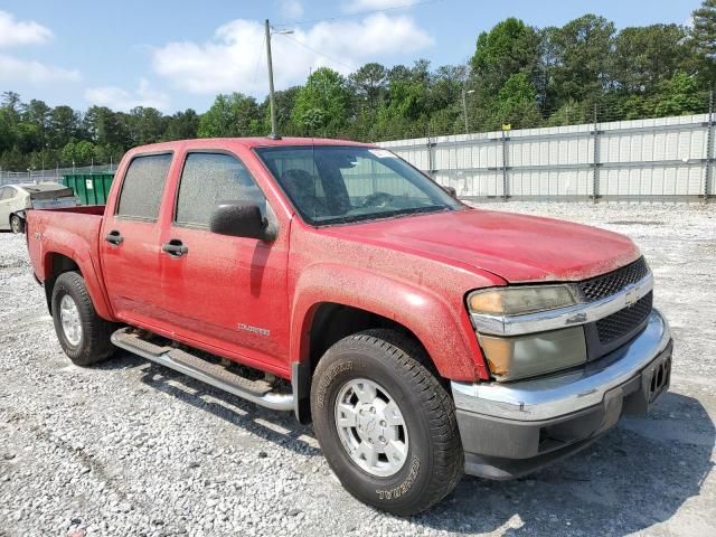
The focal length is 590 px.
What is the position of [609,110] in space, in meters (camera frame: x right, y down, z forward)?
(8.23, -5.19, 19.33)

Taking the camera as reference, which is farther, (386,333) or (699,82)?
(699,82)

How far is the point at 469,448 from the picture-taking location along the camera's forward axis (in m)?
2.53

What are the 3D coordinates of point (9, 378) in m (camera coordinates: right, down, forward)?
(-3.06, 0.97, 5.18)

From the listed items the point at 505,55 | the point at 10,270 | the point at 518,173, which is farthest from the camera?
the point at 505,55

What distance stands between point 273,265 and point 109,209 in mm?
2239

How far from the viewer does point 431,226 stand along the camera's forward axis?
329 centimetres

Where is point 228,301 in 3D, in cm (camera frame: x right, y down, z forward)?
(-78, 20, 358)

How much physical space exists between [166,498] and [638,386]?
2478 mm

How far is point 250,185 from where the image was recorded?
3.62 meters

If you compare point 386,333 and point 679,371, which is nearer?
point 386,333

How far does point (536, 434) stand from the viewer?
2.43 meters

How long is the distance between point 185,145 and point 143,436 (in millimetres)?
2041

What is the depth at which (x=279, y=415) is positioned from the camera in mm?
4211

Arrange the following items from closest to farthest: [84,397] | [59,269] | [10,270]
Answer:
[84,397]
[59,269]
[10,270]

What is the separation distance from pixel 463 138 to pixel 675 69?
50806 mm

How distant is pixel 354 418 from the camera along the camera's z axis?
2.96m

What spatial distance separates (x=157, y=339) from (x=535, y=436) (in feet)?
11.1

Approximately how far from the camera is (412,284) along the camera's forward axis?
2654 mm

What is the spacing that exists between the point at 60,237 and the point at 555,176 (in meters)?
17.7

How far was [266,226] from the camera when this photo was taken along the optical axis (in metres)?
3.34

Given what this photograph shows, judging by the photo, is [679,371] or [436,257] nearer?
[436,257]

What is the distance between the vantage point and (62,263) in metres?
5.63
